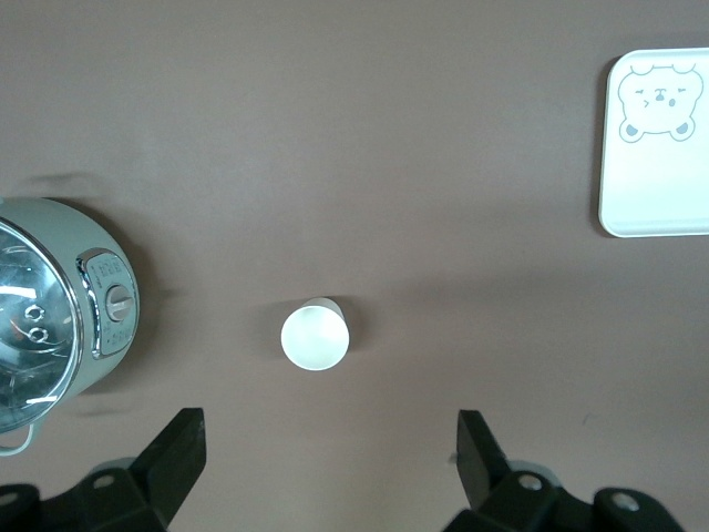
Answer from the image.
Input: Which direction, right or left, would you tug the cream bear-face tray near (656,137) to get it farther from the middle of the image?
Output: Right.
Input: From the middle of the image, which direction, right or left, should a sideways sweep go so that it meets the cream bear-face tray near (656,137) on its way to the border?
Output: Right.
